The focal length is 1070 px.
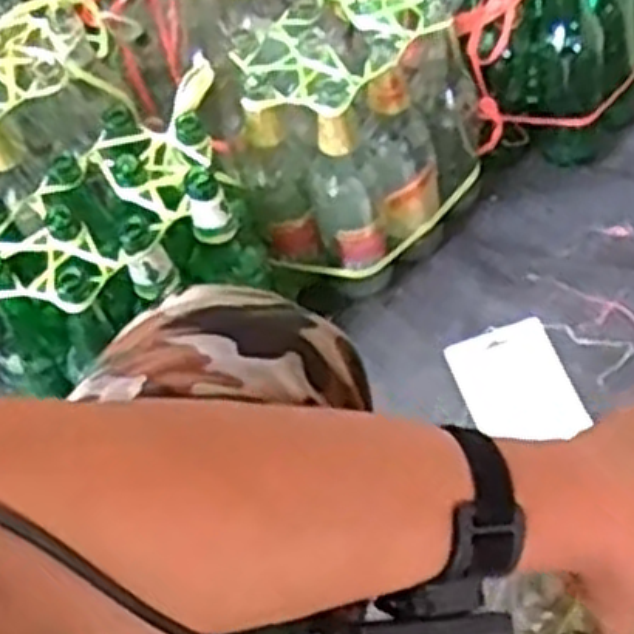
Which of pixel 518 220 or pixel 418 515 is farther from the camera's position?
pixel 518 220

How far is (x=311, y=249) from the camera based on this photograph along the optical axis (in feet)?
3.556

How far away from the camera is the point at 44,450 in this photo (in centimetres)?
36.6

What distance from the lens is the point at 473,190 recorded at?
3.835 ft

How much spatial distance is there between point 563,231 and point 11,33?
591 millimetres

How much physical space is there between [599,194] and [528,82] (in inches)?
5.79

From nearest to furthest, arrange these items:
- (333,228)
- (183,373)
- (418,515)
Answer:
(418,515), (183,373), (333,228)

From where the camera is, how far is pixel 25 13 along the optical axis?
1020mm

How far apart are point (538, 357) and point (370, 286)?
0.616ft

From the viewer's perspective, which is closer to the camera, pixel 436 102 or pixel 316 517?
pixel 316 517

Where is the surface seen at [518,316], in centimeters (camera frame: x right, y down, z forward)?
(20.9, -0.1, 110.1)

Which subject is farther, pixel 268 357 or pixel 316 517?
pixel 268 357

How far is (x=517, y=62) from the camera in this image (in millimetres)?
1125

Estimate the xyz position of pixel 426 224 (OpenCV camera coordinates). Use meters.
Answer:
(0.112, -0.095, 1.104)

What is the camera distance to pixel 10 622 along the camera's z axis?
374mm

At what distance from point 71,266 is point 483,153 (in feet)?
1.585

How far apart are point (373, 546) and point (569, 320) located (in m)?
0.728

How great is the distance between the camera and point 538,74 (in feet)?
3.725

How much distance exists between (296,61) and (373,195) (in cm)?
14.3

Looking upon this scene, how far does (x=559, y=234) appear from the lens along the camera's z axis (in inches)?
45.36

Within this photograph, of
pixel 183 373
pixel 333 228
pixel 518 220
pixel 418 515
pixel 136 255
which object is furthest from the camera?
pixel 518 220

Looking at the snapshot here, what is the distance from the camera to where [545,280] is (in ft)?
3.689

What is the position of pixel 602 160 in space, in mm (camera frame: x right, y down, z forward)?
(318, -175, 1188)
